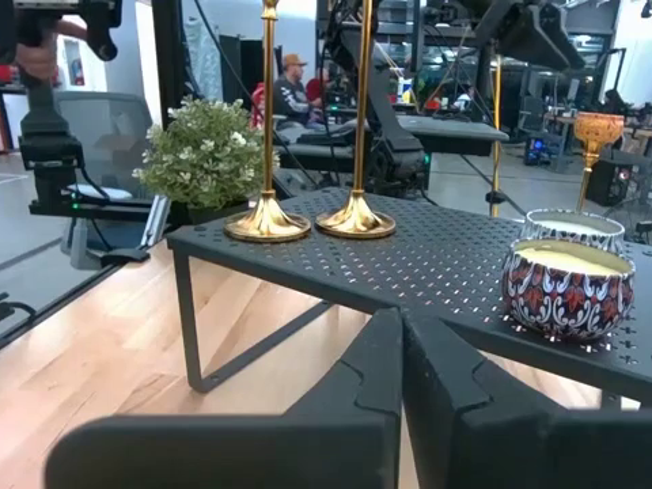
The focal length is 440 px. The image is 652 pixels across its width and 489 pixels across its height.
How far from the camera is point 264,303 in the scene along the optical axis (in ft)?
1.727

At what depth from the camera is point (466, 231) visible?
0.361 m

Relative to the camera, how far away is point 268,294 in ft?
1.805

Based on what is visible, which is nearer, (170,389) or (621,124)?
(170,389)

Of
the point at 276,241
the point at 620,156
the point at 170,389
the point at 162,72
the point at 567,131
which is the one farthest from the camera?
the point at 567,131

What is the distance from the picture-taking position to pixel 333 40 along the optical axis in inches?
31.21

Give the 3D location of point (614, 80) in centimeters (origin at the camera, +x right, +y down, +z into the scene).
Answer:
(293.1, -166.2, 423.3)

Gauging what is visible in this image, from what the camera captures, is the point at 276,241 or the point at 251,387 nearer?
the point at 276,241

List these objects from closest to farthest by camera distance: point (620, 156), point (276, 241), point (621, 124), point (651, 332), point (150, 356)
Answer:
point (651, 332)
point (276, 241)
point (150, 356)
point (621, 124)
point (620, 156)

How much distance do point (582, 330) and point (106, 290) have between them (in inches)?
20.77

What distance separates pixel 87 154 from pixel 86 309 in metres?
0.489

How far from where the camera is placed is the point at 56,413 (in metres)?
0.350

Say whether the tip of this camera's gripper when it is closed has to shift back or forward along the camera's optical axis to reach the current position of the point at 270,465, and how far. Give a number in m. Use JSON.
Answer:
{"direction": "back", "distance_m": 0.073}

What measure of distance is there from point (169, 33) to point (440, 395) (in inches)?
29.99

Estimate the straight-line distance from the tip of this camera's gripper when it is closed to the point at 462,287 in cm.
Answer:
16.5

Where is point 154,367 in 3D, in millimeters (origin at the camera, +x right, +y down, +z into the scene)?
(-154, 111, 407)

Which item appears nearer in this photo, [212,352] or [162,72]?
[212,352]

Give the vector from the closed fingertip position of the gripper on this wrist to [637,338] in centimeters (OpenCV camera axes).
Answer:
(13.5, 2.7, 9.5)

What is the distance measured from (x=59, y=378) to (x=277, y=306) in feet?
0.726

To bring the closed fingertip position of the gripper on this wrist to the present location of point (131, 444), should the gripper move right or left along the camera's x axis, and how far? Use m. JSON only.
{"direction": "left", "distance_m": 0.034}

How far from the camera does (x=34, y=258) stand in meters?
2.830

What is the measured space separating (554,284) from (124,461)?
0.647 ft

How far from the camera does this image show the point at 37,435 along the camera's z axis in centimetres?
32.9

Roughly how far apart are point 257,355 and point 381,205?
0.187 m

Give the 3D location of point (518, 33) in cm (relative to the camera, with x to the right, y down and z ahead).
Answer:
(22.1, -24.3, 48.9)

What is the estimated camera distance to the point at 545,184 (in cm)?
497.6

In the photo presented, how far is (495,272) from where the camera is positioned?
0.281 m
